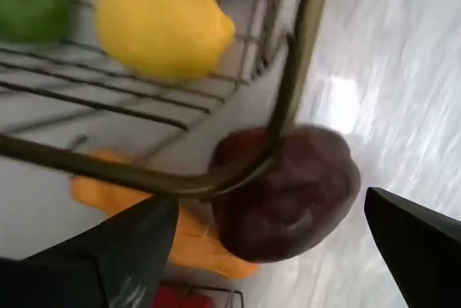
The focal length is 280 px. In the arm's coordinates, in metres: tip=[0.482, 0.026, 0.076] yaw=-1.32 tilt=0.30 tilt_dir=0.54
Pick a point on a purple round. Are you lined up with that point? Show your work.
Purple round: at (286, 191)
Going straight down, the gripper lands at: (272, 195)
Gap right in the image ≈ 0.006 m
Gap up in the image ≈ 0.002 m
Image right, in the arm's axes = (cos(yaw), sin(yaw)) = (cos(-1.32), sin(-1.32)) = (0.248, -0.969)
Image up, in the arm's axes = (-sin(yaw), cos(yaw)) = (0.969, 0.248)
Move = gap right · image right + gap up · image up = 0.006 · (0.248, -0.969) + 0.002 · (0.969, 0.248) = (0.003, -0.005) m
Goal = tip + move = (0.482, 0.026) + (0.003, -0.005) = (0.485, 0.021) m
Distance to move = √(0.003² + (-0.005)²) = 0.006 m
Lined up (within 0.02 m)? 0.006 < 0.02, so yes
